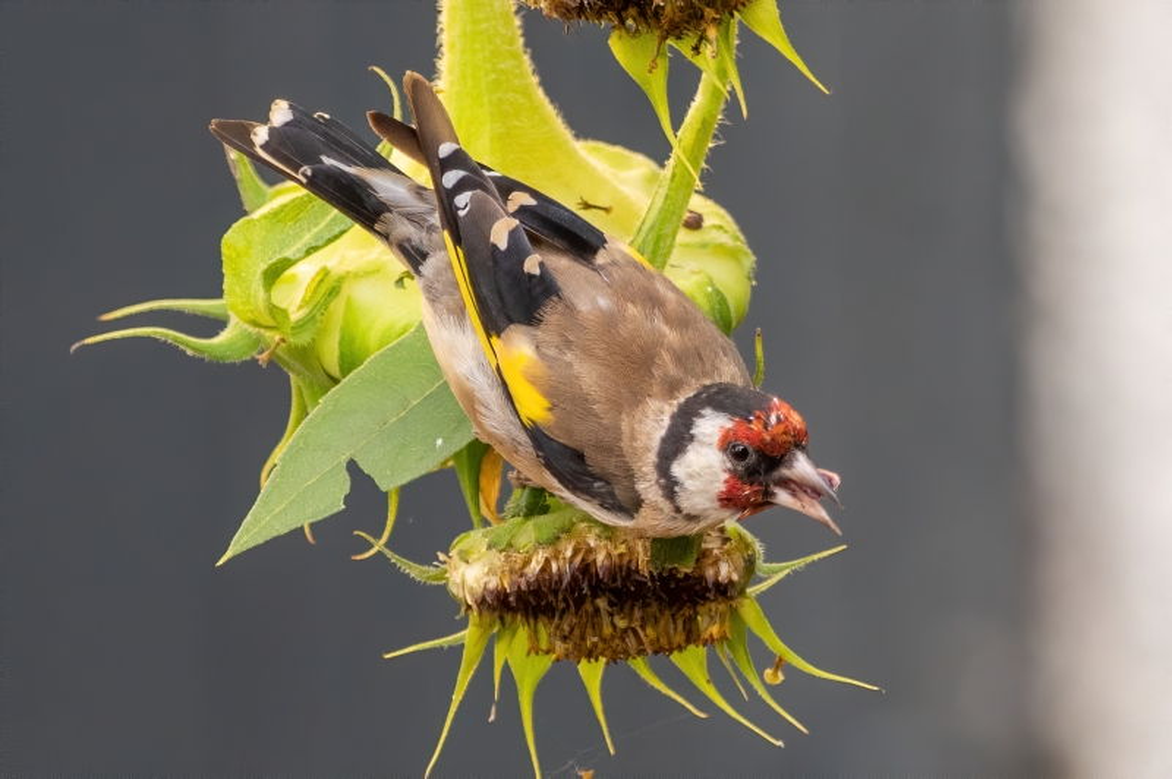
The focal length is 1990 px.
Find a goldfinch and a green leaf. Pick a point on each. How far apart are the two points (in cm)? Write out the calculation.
Goldfinch: at (558, 333), depth ~ 34.2 cm
Green leaf: at (364, 432), depth ~ 32.5 cm
Gap in the image plane ~ 3.6 cm
Depth gap = 34.2 - 32.5 = 1.7 cm
Total distance = sqrt(gap in the image plane**2 + depth gap**2) = sqrt(3.6**2 + 1.7**2) = 4.0 cm
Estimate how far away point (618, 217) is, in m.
0.352
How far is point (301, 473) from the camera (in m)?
0.320
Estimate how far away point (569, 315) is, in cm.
34.3
